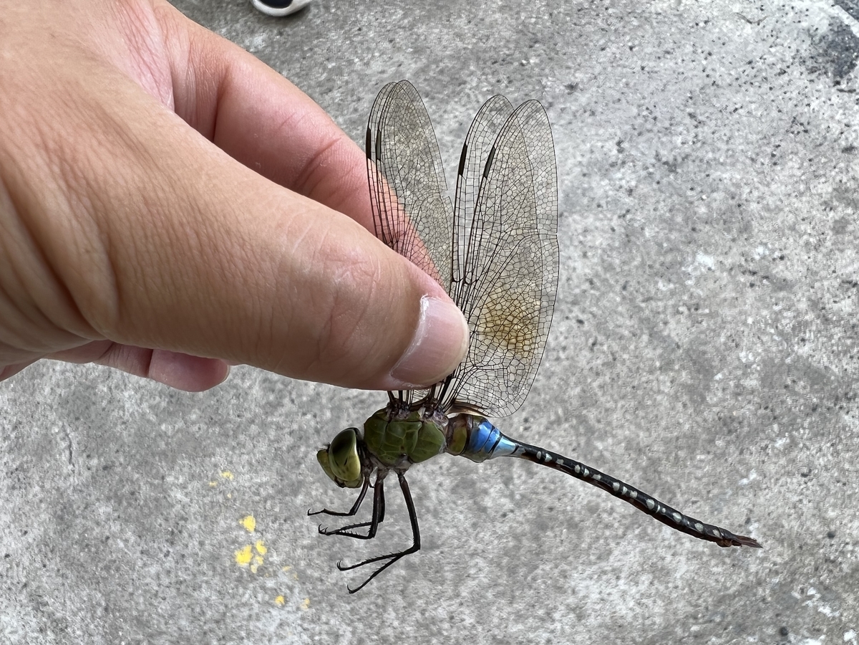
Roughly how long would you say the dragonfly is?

73 mm

